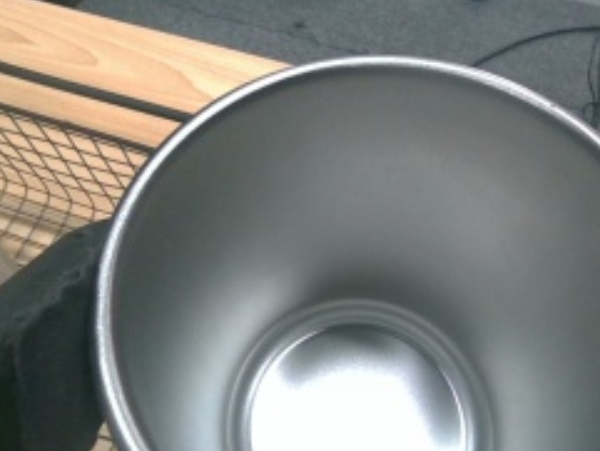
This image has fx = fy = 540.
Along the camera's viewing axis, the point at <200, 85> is 340 millimetres out.
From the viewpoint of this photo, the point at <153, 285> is 83 millimetres away.
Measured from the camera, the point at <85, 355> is 74 millimetres away.
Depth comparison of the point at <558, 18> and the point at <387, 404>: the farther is the point at <558, 18>.
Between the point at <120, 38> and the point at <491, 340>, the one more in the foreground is the point at <491, 340>.
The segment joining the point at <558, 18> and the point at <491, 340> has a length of 1518 millimetres.
